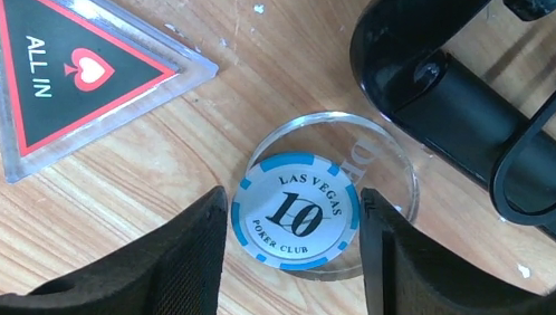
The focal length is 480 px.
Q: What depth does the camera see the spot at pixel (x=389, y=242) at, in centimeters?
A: 9.8 centimeters
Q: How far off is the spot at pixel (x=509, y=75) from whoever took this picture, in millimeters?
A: 144 millimeters
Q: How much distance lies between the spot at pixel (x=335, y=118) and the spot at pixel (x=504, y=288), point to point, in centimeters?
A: 8.7 centimeters
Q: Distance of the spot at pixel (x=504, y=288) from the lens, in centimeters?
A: 7.2 centimeters
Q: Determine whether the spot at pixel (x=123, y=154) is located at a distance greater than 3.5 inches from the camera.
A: Yes
